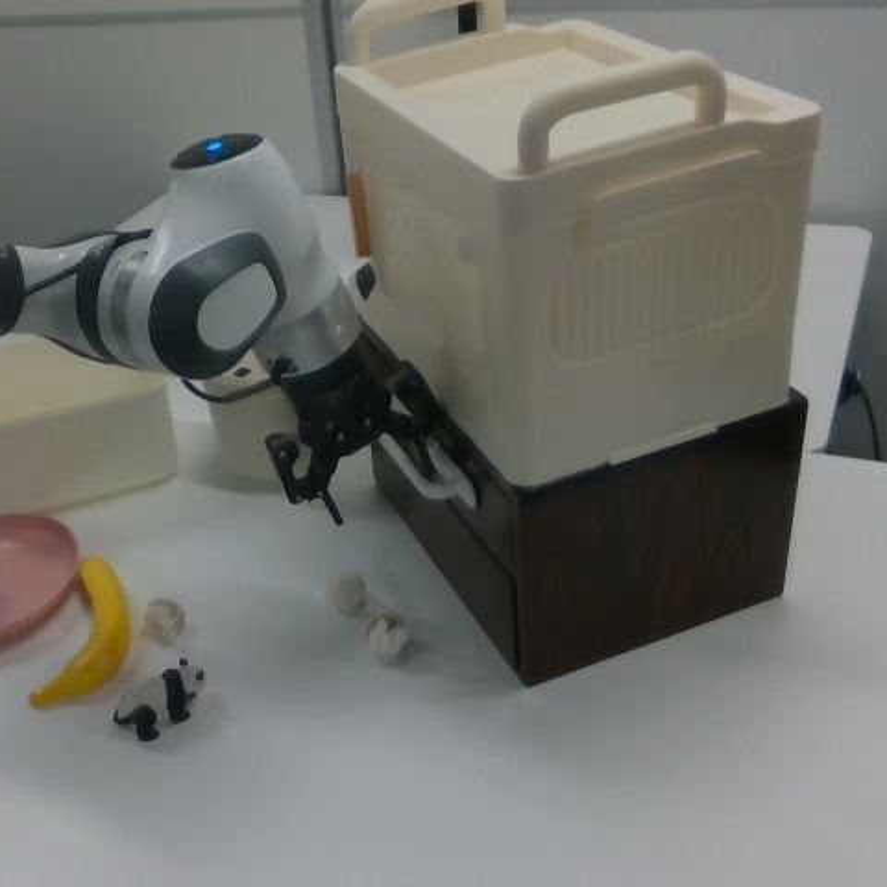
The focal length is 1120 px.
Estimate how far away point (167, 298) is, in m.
0.738
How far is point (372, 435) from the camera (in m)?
0.936
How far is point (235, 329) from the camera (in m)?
0.764
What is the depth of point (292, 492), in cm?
93.8
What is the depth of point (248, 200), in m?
0.770
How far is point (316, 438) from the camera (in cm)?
92.1
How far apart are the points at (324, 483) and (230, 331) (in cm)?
22.2
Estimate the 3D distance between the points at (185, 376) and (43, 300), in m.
0.124
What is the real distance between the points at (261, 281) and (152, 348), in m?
0.089
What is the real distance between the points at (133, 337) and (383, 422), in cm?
25.1
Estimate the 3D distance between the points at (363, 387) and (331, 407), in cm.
3.0
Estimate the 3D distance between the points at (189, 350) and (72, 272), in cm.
12.1
